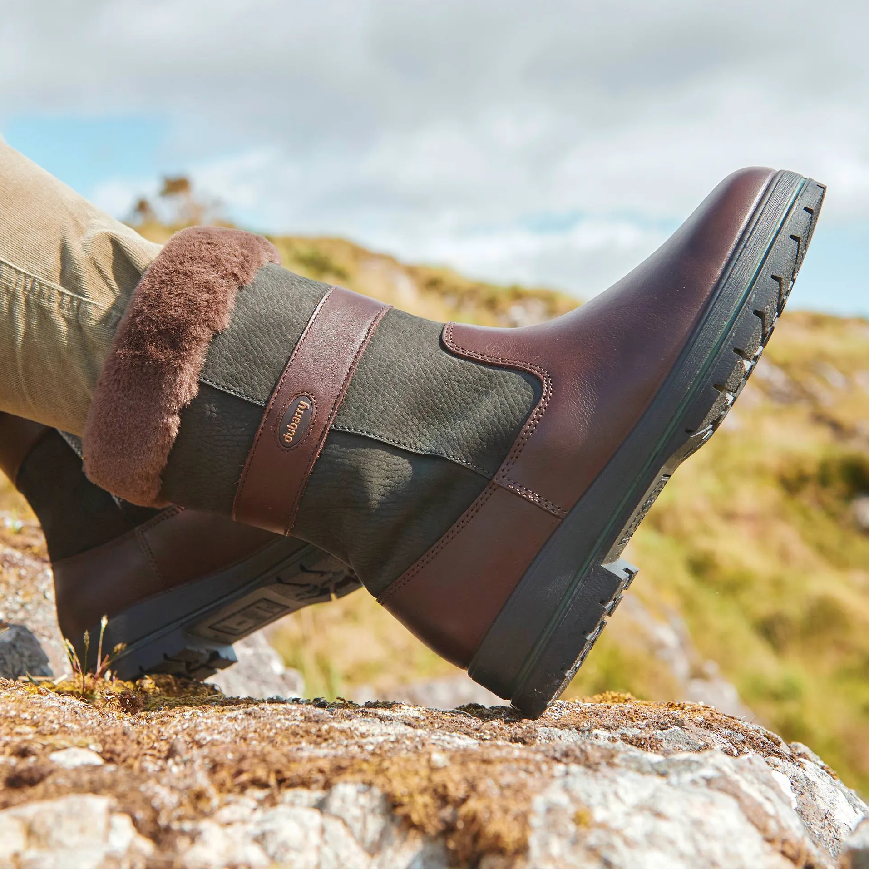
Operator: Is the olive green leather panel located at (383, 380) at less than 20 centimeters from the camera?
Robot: No.
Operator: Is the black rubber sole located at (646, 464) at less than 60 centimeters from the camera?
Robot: Yes.
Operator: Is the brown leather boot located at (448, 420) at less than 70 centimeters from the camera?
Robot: Yes.
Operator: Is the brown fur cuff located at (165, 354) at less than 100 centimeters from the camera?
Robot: Yes.
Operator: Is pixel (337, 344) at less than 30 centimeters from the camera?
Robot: No.
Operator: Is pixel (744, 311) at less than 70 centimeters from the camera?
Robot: Yes.
